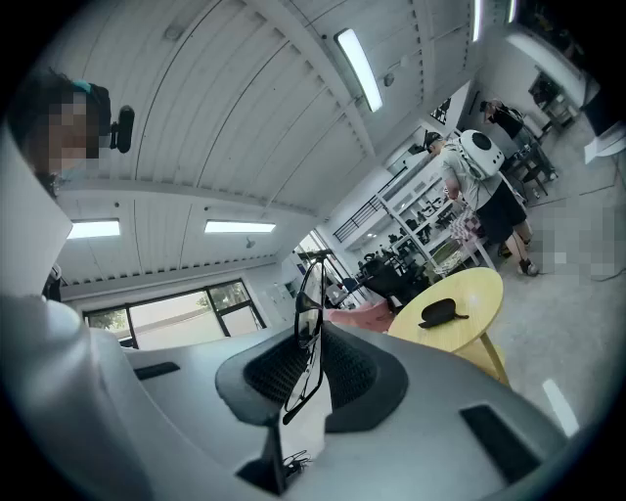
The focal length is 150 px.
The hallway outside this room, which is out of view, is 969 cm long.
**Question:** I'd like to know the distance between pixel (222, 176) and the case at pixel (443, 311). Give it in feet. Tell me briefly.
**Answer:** 7.6 ft or so.

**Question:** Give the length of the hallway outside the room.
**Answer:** 969 cm

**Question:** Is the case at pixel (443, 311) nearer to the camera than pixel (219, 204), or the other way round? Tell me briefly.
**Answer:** The case at pixel (443, 311) is in front.

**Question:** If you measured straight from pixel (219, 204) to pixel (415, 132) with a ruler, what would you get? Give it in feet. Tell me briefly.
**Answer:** ~31.0 ft

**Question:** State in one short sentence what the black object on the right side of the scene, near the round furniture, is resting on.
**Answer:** The black object is on the yellow table.

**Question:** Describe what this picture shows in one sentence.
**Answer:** A fisheye view shows a bright workshop-like room with people, shelves of equipment and a round table, with part of a gripper in the foreground.

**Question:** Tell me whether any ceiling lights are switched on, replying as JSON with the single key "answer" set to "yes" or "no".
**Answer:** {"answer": "yes"}

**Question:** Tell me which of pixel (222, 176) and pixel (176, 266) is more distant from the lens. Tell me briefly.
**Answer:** Pixel (176, 266) is further.

